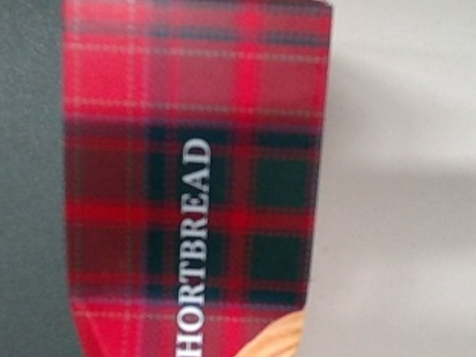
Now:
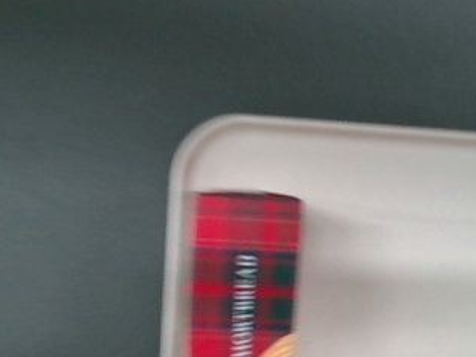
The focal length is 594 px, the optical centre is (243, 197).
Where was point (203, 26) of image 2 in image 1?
out of view
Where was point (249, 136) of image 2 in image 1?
out of view
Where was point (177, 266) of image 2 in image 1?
hidden
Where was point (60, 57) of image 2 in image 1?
out of view
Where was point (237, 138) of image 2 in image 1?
out of view
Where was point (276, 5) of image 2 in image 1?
out of view
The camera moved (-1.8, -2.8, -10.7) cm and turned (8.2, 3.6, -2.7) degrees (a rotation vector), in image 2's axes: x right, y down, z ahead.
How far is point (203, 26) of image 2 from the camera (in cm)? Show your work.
In image 1: out of view, so can't triangulate
Estimated depth ≈ 31.6 cm
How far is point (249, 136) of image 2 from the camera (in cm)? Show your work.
In image 1: out of view, so can't triangulate
Estimated depth ≈ 31.5 cm
